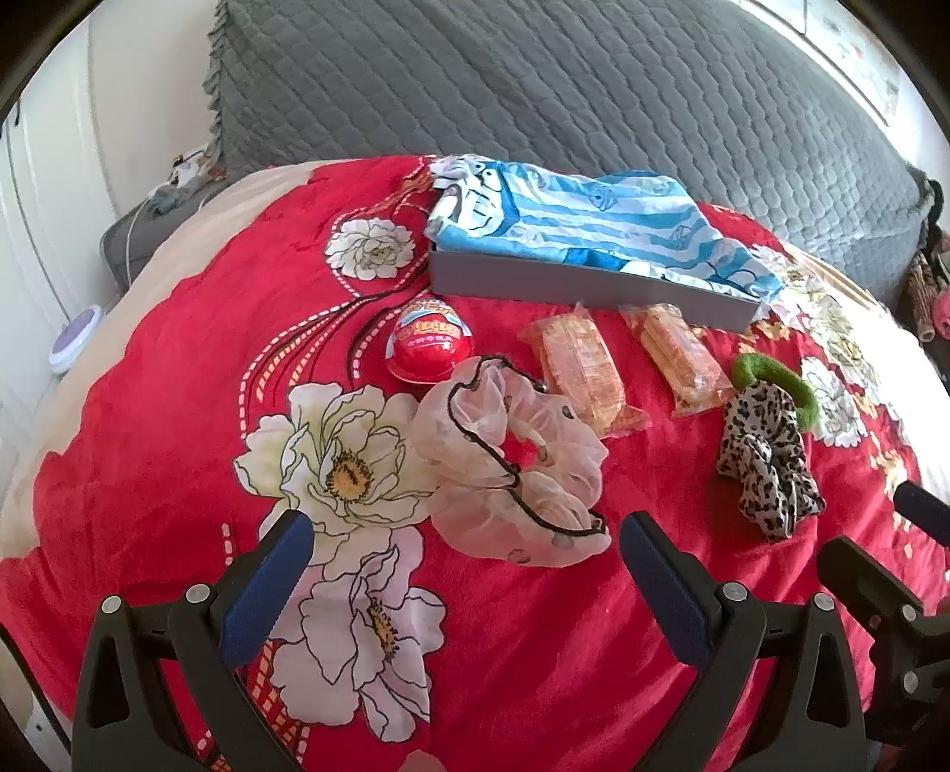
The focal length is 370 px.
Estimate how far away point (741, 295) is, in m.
0.249
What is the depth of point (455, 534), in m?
0.142
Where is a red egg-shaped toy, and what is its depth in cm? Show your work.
Location: (430, 339)
Opposite edges: (392, 373), (457, 314)
Apparent size = sqrt((457 - 392)^2 + (373 - 314)^2) = 88 px
Physical size: about 5.2 cm
Depth = focal length * physical size / apparent size = 370 * 5.2 / 88 = 21.9 cm
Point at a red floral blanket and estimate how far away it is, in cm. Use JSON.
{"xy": [252, 398], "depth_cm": 18.6}
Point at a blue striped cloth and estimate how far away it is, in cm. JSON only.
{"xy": [635, 221], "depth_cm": 38.1}
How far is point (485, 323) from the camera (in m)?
0.260
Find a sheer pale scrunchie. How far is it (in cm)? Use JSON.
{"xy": [532, 515], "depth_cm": 13.1}
